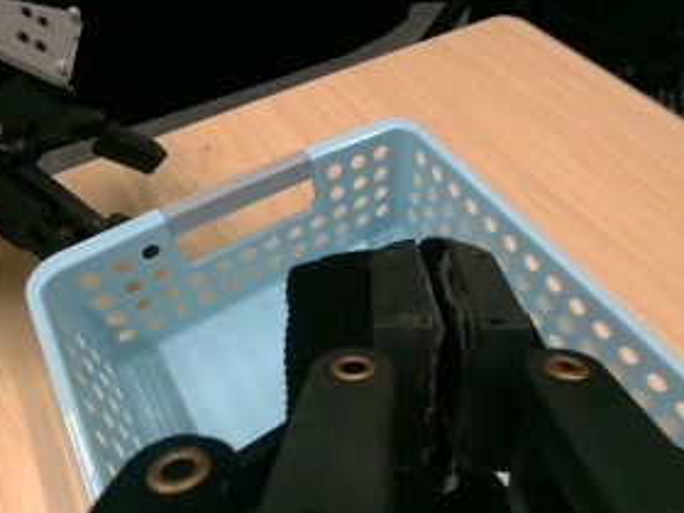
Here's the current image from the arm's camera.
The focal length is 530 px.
Give the depth of the basket at 233,199 relative to the camera. [cm] A rough figure will do. Spell it out. Answer: Twenty-seven centimetres.
How far back from the lens is the point at 167,345? [cm] A rough figure will do. Spell it out. Answer: Thirty-one centimetres.
Tell me the distance between the camera and the point at 643,335. [cm] A rough figure will do. Spell it out. Answer: Twenty-one centimetres.
